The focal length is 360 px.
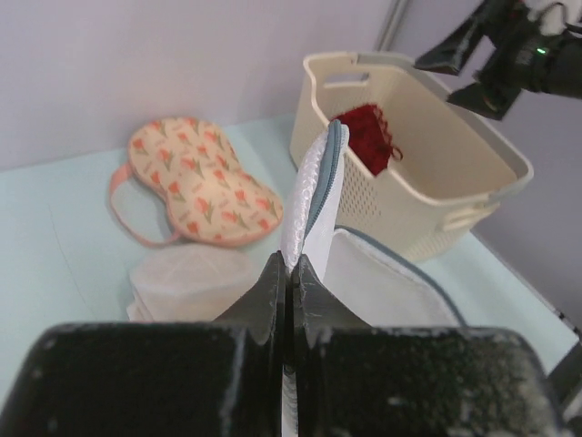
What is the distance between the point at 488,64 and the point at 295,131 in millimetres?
362

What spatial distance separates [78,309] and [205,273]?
0.597 ft

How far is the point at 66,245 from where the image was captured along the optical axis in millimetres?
508

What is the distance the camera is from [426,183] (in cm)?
73.0

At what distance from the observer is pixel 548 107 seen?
1.983 ft

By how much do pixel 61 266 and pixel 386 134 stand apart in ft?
1.857

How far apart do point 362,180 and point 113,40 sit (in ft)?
1.368

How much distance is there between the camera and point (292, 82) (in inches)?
30.16

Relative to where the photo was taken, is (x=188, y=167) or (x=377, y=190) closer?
(x=377, y=190)

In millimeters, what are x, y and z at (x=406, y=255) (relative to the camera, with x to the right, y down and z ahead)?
(180, 55, 566)

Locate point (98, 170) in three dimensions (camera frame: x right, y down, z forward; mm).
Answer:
(-335, -86, 605)

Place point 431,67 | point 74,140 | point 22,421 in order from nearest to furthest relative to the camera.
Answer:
point 22,421
point 431,67
point 74,140

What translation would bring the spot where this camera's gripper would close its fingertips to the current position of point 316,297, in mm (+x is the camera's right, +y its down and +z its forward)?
(8, 3, -53)

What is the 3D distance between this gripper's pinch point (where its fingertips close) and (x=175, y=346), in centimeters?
11.6

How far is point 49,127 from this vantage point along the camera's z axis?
21.83 inches

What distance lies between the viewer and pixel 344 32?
0.738 m

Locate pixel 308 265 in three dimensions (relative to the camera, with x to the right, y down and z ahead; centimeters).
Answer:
(0.5, 1.6, 12.7)

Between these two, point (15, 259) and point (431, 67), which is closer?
point (431, 67)

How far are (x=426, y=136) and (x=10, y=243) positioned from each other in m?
0.728

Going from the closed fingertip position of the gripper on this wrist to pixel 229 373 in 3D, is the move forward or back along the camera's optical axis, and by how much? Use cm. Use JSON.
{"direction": "back", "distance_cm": 11.5}

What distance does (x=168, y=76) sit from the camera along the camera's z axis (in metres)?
0.602

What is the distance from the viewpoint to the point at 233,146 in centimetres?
72.0

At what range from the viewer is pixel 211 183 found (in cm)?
57.1

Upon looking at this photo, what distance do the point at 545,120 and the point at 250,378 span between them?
74.8cm

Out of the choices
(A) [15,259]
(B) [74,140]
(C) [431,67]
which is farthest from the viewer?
(B) [74,140]

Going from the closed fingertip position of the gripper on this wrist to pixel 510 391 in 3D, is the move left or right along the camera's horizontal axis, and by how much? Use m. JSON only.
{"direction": "right", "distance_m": 0.021}

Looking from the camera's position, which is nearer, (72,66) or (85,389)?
(85,389)
